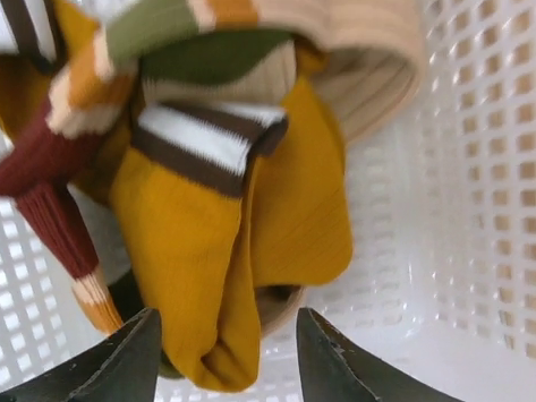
gripper to the mustard sock at 184,236: go left or go right? Answer in a sentence.
Answer:
Relative to the end effector, the mustard sock at 184,236 falls on the left.
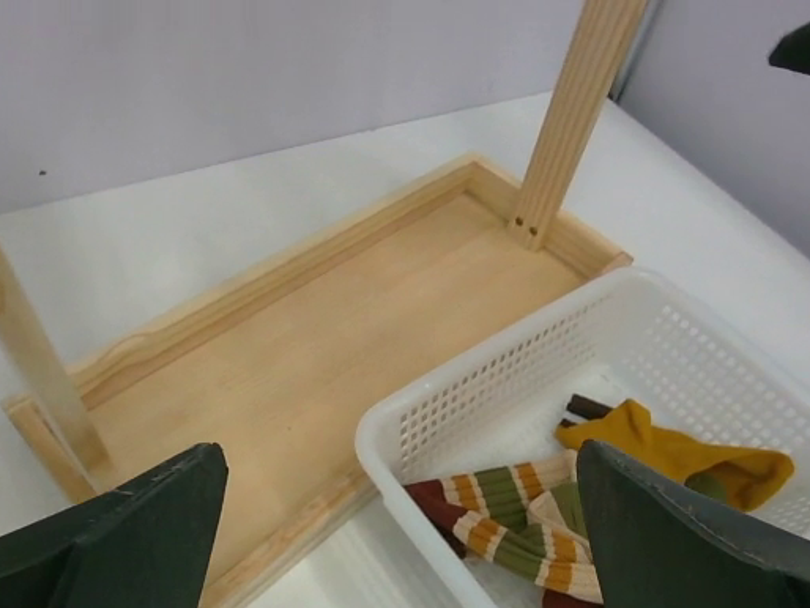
gripper to the striped sock at 512,512: go left or go right? Answer in a sentence.
Answer:
Relative to the end effector, the striped sock at 512,512 falls on the right.
